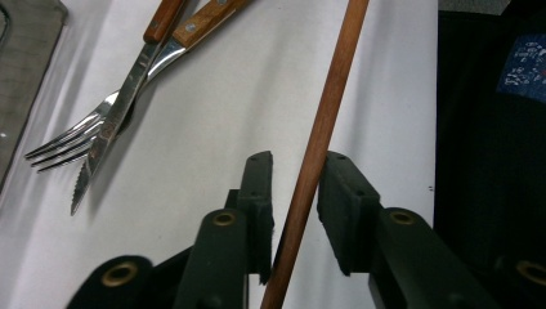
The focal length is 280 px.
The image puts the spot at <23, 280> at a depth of 14.7cm.
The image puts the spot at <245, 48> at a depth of 17.7cm.
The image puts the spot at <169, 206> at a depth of 15.4cm.
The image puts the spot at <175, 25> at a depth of 17.7cm.
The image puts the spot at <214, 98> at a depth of 16.9cm.
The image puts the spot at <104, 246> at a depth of 15.0cm.
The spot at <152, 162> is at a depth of 16.0cm.
